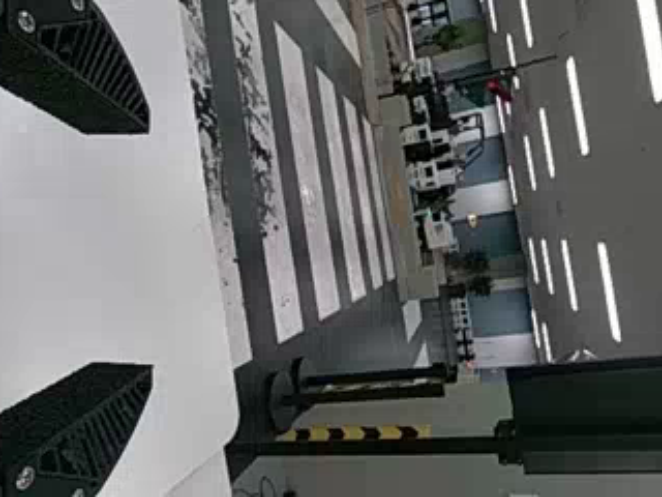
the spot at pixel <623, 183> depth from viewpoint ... 471 centimetres.
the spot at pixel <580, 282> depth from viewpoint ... 732 centimetres.
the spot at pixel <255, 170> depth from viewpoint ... 264 centimetres.
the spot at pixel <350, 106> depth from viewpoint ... 540 centimetres.
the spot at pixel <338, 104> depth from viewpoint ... 481 centimetres.
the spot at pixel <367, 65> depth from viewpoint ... 654 centimetres.
